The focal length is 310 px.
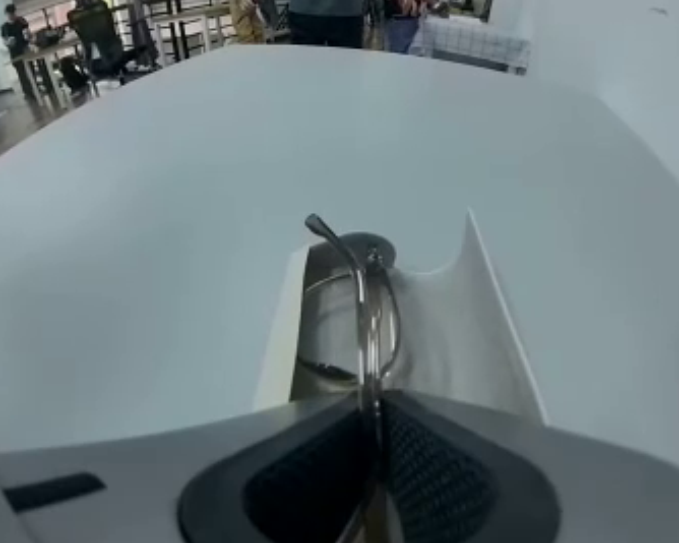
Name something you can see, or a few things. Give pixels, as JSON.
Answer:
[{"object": "thin metal glasses", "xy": [364, 293]}]

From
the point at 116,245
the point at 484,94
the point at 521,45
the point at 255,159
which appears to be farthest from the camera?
the point at 521,45

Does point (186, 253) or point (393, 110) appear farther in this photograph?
point (393, 110)

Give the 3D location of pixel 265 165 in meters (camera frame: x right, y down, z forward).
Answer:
(-0.072, -0.099, 0.279)

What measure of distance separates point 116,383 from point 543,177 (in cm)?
38.6

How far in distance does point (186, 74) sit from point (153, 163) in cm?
41.9

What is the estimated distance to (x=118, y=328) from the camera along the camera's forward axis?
0.168 meters

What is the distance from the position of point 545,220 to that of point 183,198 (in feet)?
1.020

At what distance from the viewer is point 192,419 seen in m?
0.136

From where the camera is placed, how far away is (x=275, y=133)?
0.329 meters

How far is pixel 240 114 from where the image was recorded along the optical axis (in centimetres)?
36.9

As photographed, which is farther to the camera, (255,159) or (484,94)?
(484,94)

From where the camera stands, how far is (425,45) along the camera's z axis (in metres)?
1.414

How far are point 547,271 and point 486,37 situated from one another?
5.876 feet

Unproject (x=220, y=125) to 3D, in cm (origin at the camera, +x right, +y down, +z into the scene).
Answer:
(-15.3, -18.0, 35.1)

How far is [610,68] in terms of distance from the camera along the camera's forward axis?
1.480 feet

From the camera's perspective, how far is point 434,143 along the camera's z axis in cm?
31.0

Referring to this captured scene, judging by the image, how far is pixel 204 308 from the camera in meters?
0.178
